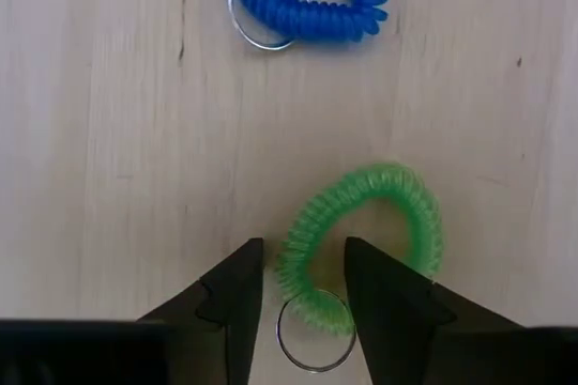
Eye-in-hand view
> Looking down from my wrist, is the green keychain at [423, 226] off to my left?
no
> In the gripper frame, how far must I translate up or down so I'm aligned with the green keychain at [423, 226]? Tell me briefly.
About 1.2 cm up.
